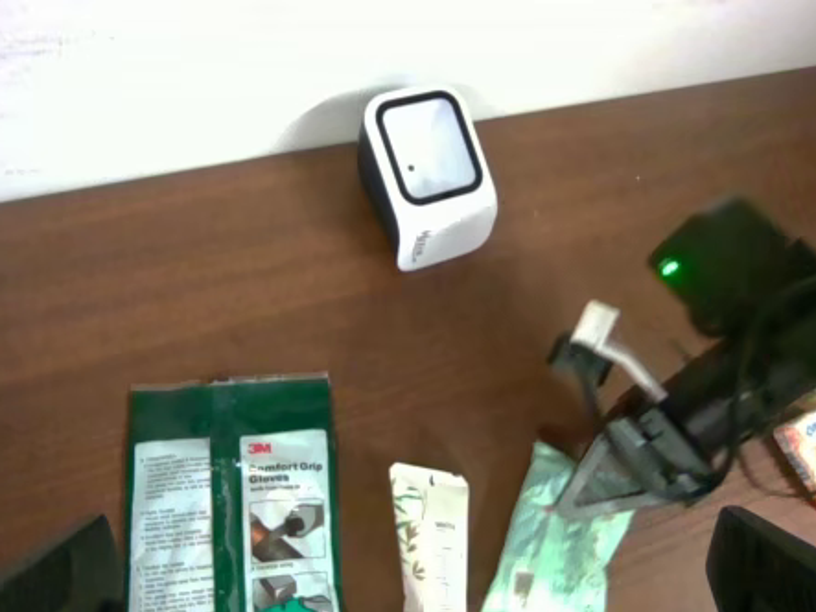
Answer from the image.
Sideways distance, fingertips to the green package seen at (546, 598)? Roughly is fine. Right 9cm
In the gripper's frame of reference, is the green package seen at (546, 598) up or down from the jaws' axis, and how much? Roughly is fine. Down 29cm
